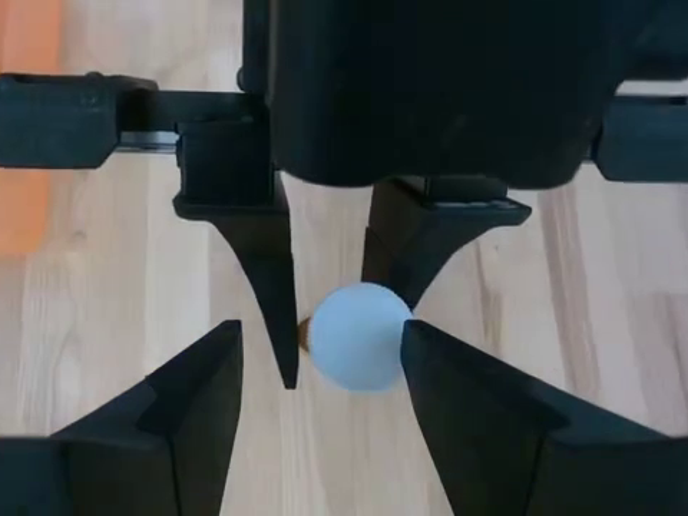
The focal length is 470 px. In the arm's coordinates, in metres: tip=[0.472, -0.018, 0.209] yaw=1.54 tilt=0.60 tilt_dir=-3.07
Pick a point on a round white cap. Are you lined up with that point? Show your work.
Round white cap: pixel (359, 334)
Where the gripper would land, going straight down: (325, 343)
Error right in the image ≈ 0.008 m
Error up in the image ≈ 0.002 m
Image right, in the arm's axes = (cos(yaw), sin(yaw)) = (cos(1.54), sin(1.54)) = (0.031, 1.000)
Image up, in the arm's axes = (-sin(yaw), cos(yaw)) = (-1.000, 0.031)
Move = error right × image right + error up × image up = 0.008 × (0.031, 1.000) + 0.002 × (-1.000, 0.031) = (-0.002, 0.008) m
Goal = tip + move = (0.472, -0.018) + (-0.002, 0.008) = (0.470, -0.010) m
Length of the move = √((-0.002)² + 0.008²) = 0.008 m
Lined up (within 0.02 m)? 0.008 < 0.02, so yes
